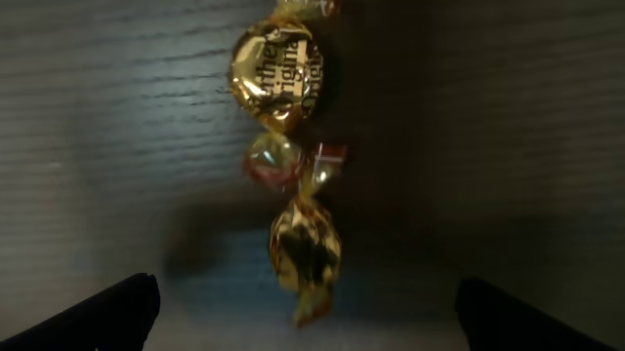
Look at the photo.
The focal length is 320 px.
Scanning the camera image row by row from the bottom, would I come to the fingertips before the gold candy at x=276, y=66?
yes
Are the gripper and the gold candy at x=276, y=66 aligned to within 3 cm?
no
